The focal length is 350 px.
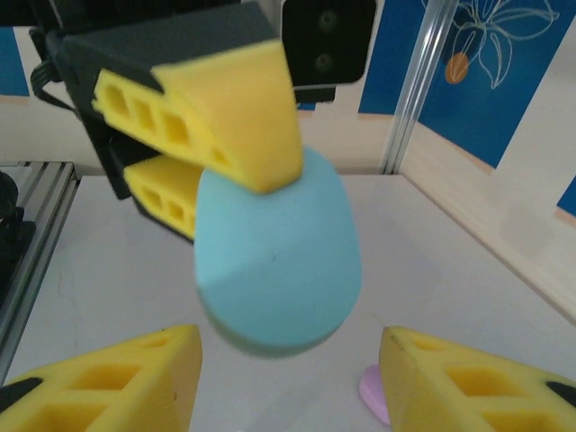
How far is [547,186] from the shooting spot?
55.1 cm

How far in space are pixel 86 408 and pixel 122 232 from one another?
0.52m

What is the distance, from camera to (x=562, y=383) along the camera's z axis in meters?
0.06

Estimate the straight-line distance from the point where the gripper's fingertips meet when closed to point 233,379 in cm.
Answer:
30.8

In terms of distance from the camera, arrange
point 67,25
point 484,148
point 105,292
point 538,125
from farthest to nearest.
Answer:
point 484,148, point 538,125, point 105,292, point 67,25

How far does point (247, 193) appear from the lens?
8.6 centimetres

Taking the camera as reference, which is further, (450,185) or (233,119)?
(450,185)

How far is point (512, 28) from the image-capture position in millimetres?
598

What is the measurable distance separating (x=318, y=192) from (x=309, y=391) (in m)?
0.33

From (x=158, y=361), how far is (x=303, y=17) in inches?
5.37

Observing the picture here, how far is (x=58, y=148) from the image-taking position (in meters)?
0.67

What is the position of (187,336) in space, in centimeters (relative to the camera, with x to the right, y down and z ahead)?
(-2.3, 2.9, 8.2)

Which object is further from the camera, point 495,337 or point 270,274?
point 495,337

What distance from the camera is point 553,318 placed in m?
0.51

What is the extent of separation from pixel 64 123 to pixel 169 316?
460 mm

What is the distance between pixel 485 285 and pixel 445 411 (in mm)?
576

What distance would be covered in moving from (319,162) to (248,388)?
1.076ft

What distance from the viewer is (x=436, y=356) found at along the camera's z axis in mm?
72

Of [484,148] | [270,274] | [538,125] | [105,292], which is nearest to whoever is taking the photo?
[270,274]

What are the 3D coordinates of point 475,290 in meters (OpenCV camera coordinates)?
(0.293, 0.116, 0.539)

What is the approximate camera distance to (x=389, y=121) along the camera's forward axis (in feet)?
2.79

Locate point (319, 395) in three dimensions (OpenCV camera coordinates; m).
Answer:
(0.035, 0.187, 0.362)

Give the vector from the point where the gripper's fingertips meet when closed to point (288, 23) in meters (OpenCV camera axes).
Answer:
(0.000, -0.113, 0.051)

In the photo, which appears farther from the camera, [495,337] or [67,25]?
[495,337]

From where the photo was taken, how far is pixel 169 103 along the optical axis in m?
0.08

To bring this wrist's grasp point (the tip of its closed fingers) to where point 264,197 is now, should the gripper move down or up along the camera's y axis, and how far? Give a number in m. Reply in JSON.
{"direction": "up", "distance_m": 0.038}

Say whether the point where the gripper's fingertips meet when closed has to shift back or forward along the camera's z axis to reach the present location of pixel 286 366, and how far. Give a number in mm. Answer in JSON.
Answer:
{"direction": "forward", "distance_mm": 291}
